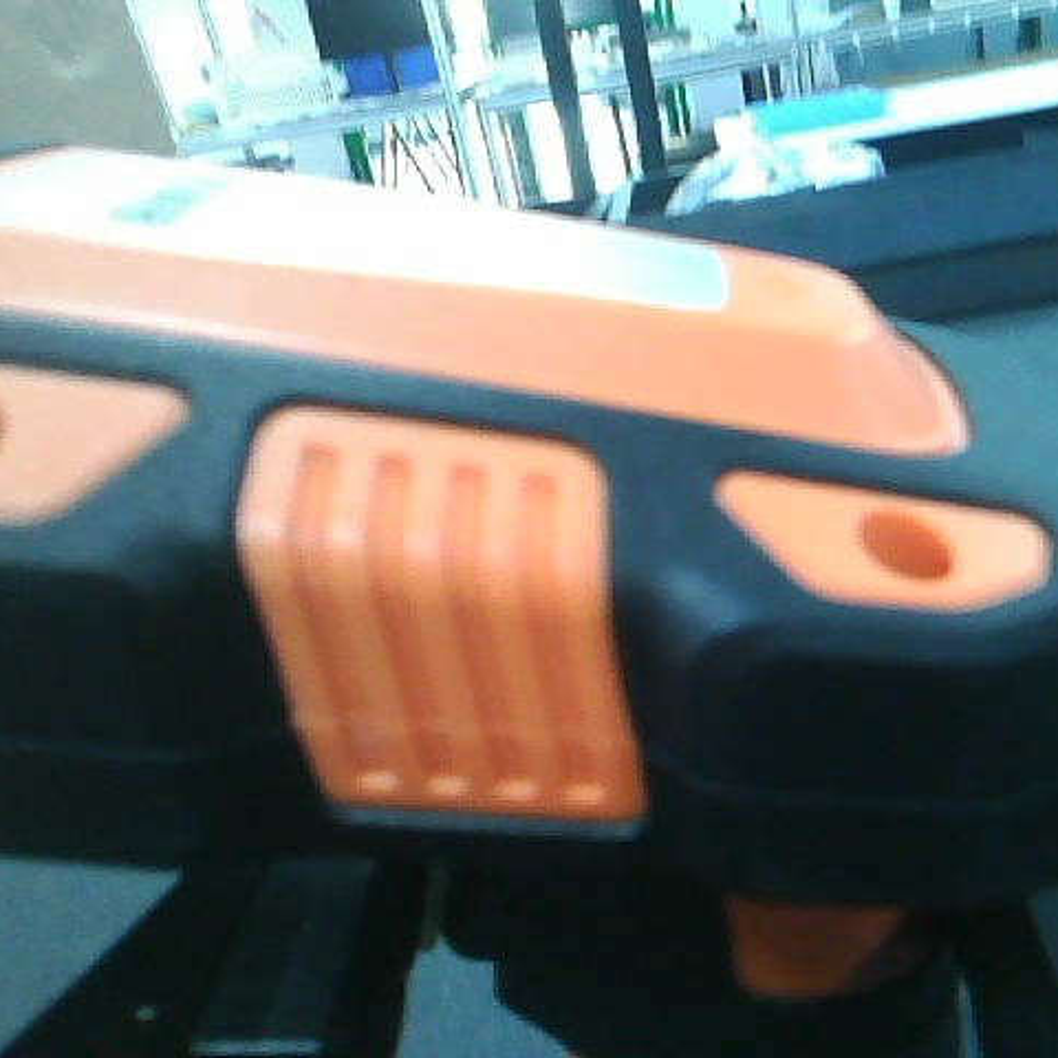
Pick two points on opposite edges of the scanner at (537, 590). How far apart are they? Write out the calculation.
True size ≈ 6.6 cm
Endpoints: (477, 954), (597, 227)
Apparent size = √((597 − 477)² + (954 − 227)²) = 737 px
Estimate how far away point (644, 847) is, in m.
0.07
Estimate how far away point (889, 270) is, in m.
0.66
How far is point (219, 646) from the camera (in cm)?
6.0
